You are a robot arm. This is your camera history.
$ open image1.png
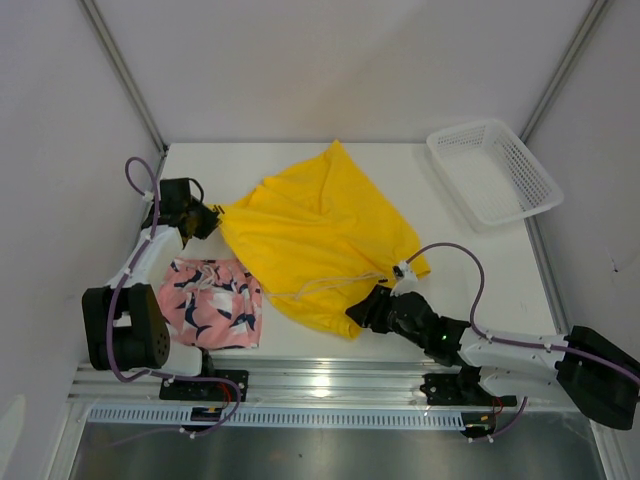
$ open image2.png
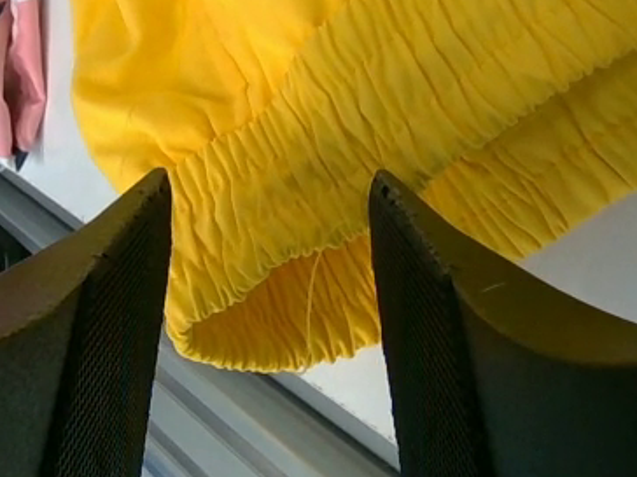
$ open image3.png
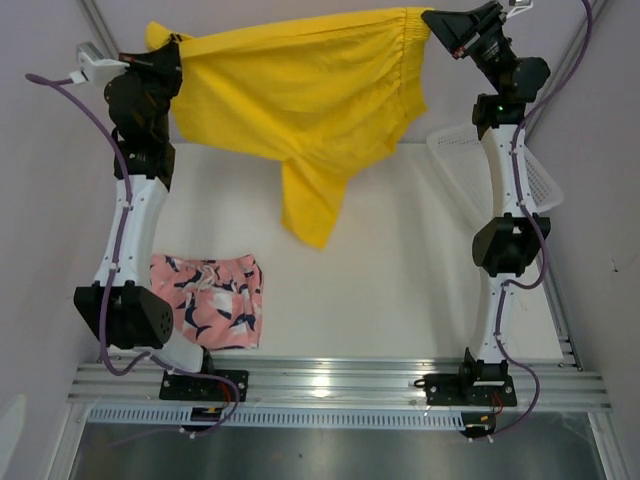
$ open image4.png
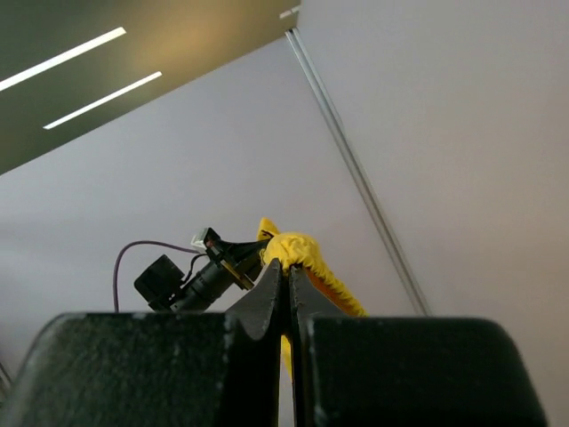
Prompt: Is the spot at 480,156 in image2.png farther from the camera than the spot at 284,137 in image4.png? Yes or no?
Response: No.

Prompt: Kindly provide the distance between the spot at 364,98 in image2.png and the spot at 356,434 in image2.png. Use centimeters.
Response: 13.2

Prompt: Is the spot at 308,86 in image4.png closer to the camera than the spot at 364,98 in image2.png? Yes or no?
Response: No.

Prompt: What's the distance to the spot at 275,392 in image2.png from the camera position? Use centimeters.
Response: 26.3

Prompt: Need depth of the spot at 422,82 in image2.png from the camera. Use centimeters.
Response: 14.3

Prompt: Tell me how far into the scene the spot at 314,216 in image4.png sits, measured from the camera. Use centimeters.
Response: 87.7

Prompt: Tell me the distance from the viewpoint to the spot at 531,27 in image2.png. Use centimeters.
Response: 13.6

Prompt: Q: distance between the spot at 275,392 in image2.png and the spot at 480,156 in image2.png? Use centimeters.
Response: 13.6

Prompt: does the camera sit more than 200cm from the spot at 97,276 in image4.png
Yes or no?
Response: No.

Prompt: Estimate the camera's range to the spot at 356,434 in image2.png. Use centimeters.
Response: 24.1

